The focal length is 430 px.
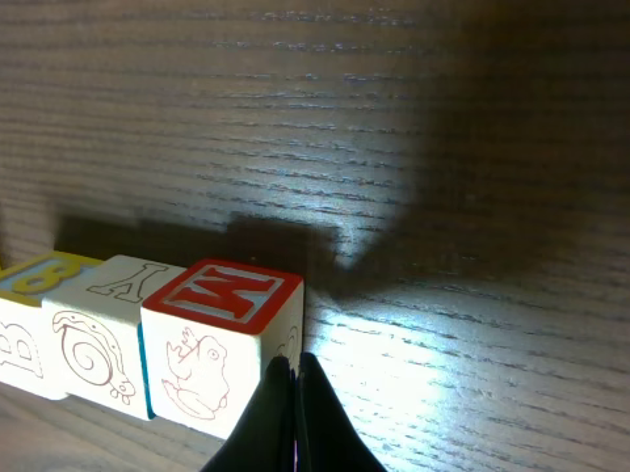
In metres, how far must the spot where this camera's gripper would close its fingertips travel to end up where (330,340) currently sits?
0.02

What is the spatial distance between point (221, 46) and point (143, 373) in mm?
79

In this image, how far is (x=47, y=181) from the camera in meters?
0.13

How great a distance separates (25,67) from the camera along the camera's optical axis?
4.57 inches

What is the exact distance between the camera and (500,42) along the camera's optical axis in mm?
81

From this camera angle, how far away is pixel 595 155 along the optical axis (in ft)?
0.27

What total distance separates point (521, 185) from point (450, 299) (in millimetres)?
30

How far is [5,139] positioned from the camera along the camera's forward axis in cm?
12.7

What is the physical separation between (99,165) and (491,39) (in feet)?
0.34

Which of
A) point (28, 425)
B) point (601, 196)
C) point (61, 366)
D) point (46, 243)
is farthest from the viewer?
point (28, 425)

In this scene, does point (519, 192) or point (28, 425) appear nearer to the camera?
point (519, 192)

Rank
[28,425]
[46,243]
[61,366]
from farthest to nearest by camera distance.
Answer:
[28,425] > [46,243] > [61,366]

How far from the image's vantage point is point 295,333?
0.11 m

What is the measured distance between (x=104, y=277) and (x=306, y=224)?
2.26 inches

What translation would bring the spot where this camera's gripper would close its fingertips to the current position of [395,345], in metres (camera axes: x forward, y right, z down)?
(0.014, 0.027, -0.007)

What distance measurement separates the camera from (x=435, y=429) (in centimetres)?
11.4

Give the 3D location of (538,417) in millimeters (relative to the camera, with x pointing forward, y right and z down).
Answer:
(104, 53, 43)

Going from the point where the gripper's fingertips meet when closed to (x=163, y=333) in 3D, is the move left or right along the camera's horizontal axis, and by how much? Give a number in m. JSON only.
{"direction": "left", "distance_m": 0.026}

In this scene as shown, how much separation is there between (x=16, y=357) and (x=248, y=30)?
10.7 centimetres

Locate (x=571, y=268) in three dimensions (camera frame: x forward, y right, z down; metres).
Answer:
(0.091, 0.052, 0.007)

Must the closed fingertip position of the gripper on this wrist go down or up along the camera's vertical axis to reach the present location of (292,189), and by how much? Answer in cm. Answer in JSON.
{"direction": "up", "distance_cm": 4.6}

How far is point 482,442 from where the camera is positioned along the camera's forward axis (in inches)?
4.36

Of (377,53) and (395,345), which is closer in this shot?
(377,53)

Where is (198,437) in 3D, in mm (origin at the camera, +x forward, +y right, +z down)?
(144, -40, 70)

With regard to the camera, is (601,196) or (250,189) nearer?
(601,196)

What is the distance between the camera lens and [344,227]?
103 mm

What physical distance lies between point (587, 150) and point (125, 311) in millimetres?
103
